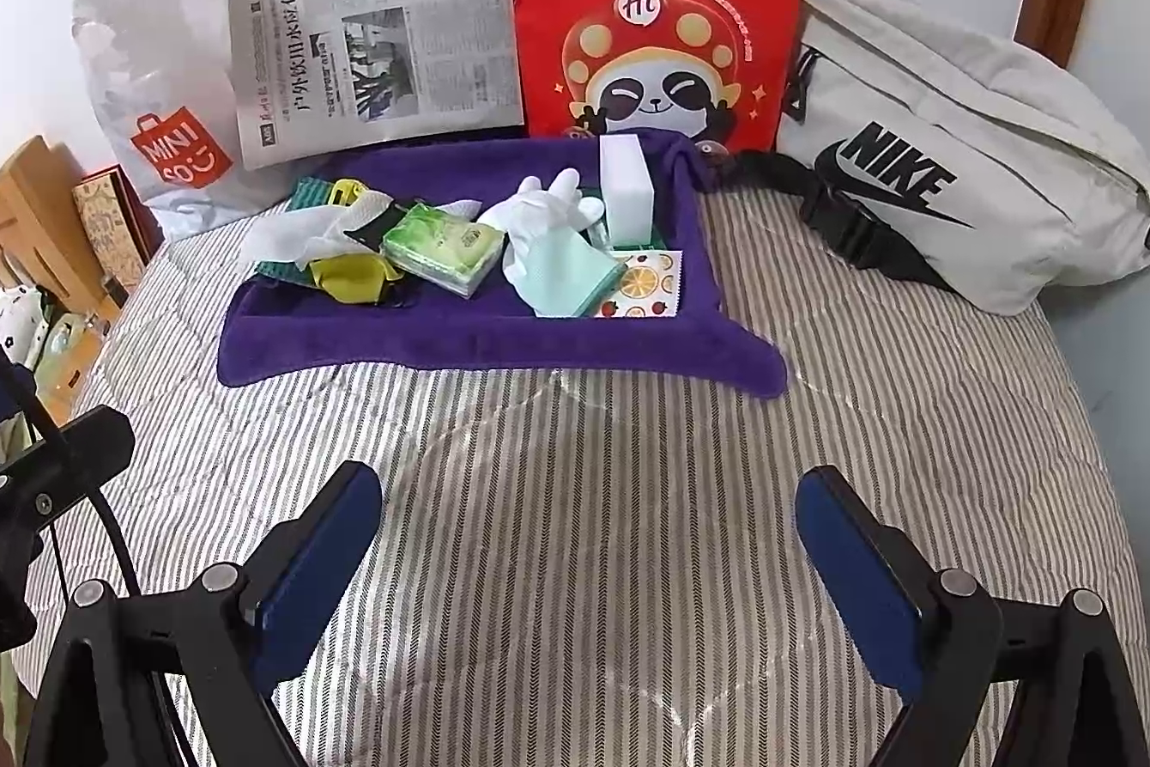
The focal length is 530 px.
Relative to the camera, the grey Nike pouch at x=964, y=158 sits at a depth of 30.4 cm.
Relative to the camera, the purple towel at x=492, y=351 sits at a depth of 32.6 cm.
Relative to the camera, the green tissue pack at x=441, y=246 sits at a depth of 35.5 cm.
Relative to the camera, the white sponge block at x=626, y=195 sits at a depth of 36.0 cm.
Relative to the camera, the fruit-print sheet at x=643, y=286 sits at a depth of 35.5 cm.
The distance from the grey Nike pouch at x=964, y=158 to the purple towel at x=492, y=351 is 36.4 cm.
